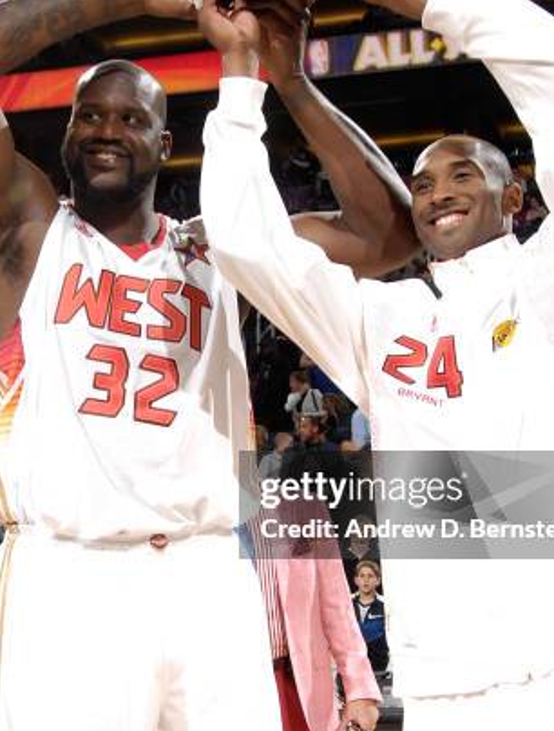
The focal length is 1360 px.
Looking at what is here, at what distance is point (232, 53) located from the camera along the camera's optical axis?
275 cm

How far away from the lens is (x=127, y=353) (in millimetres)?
2733

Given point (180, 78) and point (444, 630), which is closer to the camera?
point (444, 630)

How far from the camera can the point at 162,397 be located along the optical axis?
2.72 m

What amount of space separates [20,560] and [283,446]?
5.86 m

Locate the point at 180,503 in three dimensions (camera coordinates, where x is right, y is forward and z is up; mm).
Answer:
(-187, 2637, -268)

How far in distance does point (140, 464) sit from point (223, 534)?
224 millimetres

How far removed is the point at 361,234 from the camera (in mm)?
3105

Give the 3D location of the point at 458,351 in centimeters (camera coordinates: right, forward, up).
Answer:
(34, 254, 3)

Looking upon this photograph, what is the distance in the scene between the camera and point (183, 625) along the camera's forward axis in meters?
2.60

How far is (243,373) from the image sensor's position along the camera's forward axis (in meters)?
2.91

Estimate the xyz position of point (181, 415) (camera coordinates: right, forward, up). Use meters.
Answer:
(-0.19, 2.73, -0.10)

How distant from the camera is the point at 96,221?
2955 mm

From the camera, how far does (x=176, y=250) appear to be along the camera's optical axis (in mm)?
2950

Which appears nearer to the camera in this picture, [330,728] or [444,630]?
[444,630]

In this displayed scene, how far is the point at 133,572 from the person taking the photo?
2.61m

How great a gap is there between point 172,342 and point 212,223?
306mm

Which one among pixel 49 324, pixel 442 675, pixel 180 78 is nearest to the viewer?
pixel 442 675

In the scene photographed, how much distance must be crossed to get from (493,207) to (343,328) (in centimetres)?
42

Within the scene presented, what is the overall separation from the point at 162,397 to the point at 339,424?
789 cm

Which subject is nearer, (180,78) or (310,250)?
(310,250)

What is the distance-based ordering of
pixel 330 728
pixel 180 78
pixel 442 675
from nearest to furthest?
pixel 442 675 → pixel 330 728 → pixel 180 78

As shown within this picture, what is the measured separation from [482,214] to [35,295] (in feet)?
3.06
